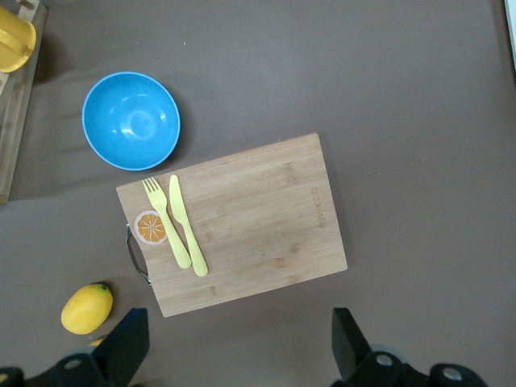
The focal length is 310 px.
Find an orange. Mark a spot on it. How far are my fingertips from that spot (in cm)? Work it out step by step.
Where the fingertips would meet: pixel (240, 315), depth ~ 16.4 cm
Orange: pixel (149, 229), depth ~ 50.0 cm
Forward = object depth - fingertip depth = 50.0 - 16.4 = 33.6 cm
Right of the fingertips ~ -16.7 cm
Down from the fingertips ~ -1.0 cm
Total distance = sqrt(forward**2 + right**2 + down**2) = sqrt(33.6**2 + (-16.7)**2 + (-1.0)**2) = 37.5 cm
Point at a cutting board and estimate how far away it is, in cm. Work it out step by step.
Pixel: (260, 209)
Edges: (142, 252), (332, 200)
Apparent size = sqrt((332 - 142)**2 + (252 - 200)**2) = 197 px
True size ~ 32.2 cm
Distance = focal length * true size / apparent size = 310 * 32.2 / 197 = 50.7 cm
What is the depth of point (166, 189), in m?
0.489
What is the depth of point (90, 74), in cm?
46.8
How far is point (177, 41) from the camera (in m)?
0.465
